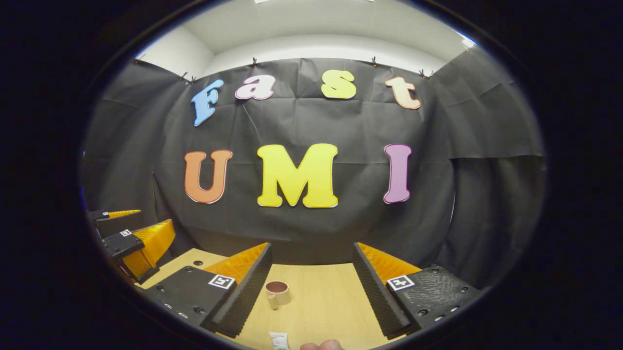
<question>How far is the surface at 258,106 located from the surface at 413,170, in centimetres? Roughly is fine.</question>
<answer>I'd say 75 centimetres.</answer>
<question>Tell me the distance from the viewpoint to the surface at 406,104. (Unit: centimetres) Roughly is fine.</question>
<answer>57 centimetres or so.</answer>
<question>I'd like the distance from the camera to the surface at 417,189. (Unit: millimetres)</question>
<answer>Roughly 608 millimetres.</answer>
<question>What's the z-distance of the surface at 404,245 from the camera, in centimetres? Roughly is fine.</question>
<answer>About 64 centimetres.</answer>
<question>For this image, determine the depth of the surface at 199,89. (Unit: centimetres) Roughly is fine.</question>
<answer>61 centimetres or so.</answer>
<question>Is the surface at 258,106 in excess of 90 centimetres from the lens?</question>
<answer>no</answer>
